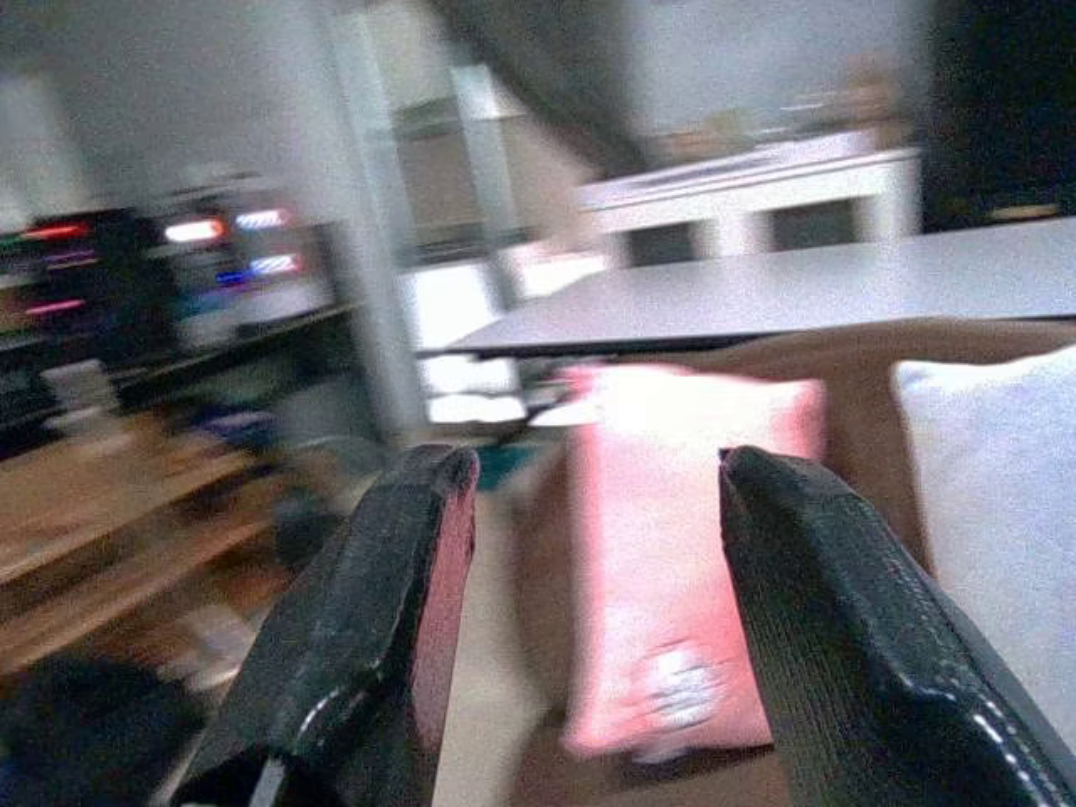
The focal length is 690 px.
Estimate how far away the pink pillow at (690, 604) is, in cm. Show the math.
True size ≈ 34.7 cm
Edges: (685, 748), (699, 375)
Apparent size = √((699 − 685)² + (748 − 375)²) = 373 px
Distance from the camera = focal length × true size / apparent size = 690 × 34.7 / 373 = 64.2 cm
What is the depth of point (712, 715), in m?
0.603
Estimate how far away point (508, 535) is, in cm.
79.0
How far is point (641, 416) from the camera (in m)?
0.675
